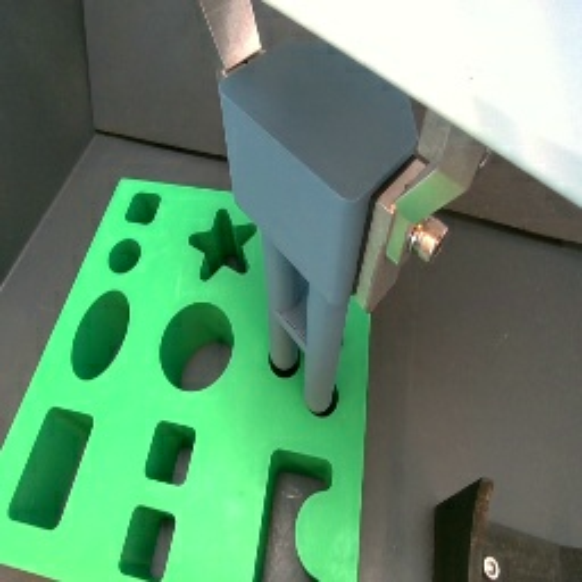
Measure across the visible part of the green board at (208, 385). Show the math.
Actual span ≈ 22.9 cm
Edges: (34, 377), (365, 393)
Apparent span = √((365 - 34)² + (393 - 377)²) = 331 px
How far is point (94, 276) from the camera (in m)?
0.281
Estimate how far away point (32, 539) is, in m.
0.206
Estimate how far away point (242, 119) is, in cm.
13.6
